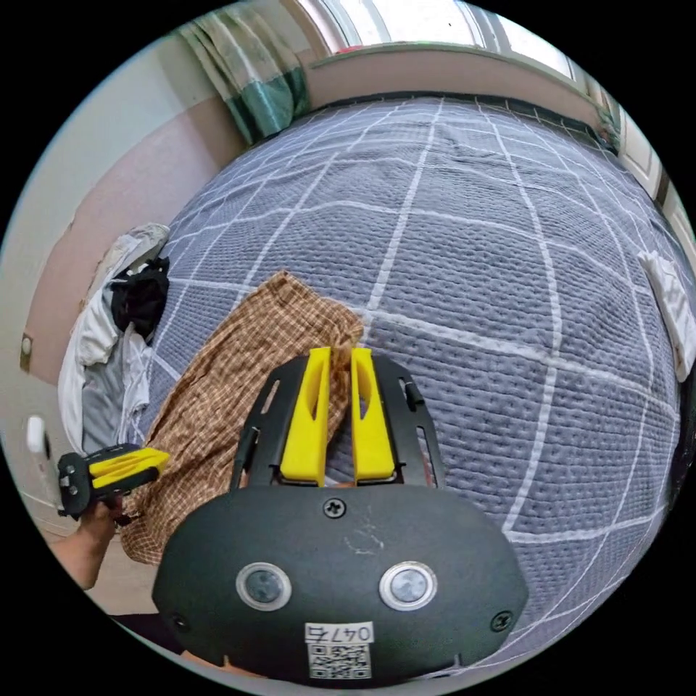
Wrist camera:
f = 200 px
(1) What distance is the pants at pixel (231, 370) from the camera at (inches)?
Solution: Approximately 8.6 in.
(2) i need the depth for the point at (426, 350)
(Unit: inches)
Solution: About 7.0 in.
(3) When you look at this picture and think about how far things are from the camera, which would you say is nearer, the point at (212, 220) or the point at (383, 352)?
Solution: It looks like the point at (383, 352) is nearer.
